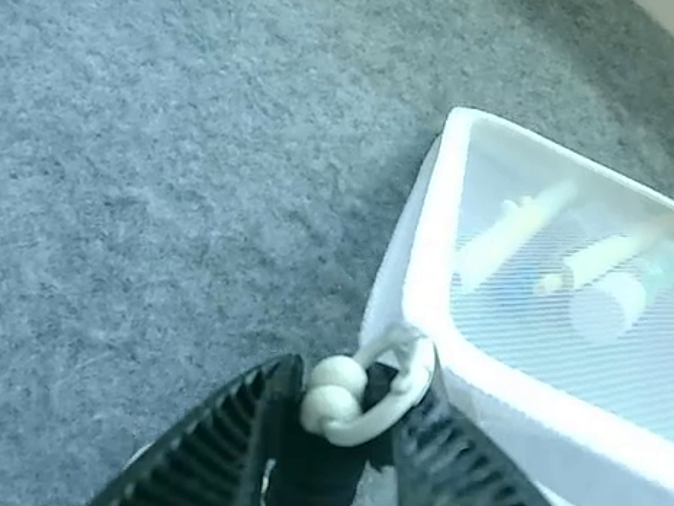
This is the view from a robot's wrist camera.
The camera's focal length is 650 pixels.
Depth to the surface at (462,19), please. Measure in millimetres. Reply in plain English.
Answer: Somewhere near 353 mm.
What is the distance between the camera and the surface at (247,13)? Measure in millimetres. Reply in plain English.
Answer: Approximately 302 mm.
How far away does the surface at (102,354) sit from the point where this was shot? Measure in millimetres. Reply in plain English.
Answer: That's 201 mm.
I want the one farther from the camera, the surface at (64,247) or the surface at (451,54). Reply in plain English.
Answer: The surface at (451,54) is more distant.
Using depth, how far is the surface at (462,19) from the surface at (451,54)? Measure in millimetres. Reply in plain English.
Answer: I'd say 33 mm.
